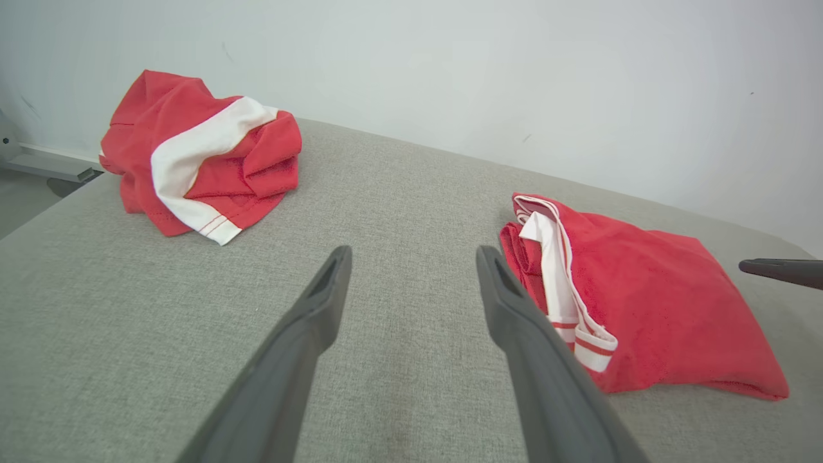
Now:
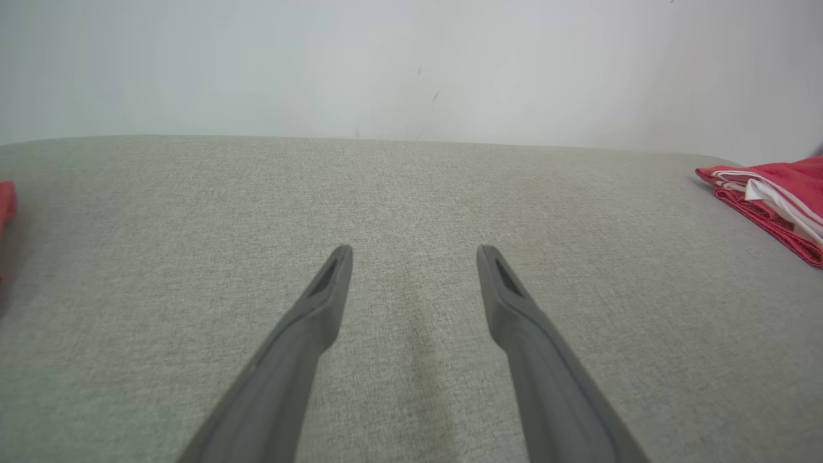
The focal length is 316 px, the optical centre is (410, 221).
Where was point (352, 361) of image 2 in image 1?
[461, 253]
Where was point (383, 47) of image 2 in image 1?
[495, 93]
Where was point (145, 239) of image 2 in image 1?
[355, 177]
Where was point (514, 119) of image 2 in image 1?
[592, 167]
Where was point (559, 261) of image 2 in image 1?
hidden
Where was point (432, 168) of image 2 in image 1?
[517, 181]
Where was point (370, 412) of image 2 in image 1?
[469, 273]
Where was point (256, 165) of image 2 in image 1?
[406, 155]
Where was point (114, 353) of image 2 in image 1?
[351, 218]
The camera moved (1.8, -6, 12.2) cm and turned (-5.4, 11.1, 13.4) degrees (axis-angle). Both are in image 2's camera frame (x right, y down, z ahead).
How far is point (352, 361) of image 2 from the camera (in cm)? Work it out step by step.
Same point in image 1: (461, 253)
Lens distortion: small
Corrected for the turn = (461, 253) rotated by (5.4, -11.1, -13.4) degrees = (402, 218)
Shift in y = 218 - 361 = -143 px
Pixels from centre = 218 - 221 = -3 px
Depth = (focal length * move down - pixels from centre * move ahead) / shift = (316 * (-6) - (-3) * 12.2) / (-143) = (-1896 - (-36.6)) / (-143) = -1859.4 / (-143) = 13.0 cm
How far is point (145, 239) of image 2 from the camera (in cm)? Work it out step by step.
Same point in image 1: (355, 177)
Lens distortion: too large to triangulate
Depth ≈ 16.2 cm
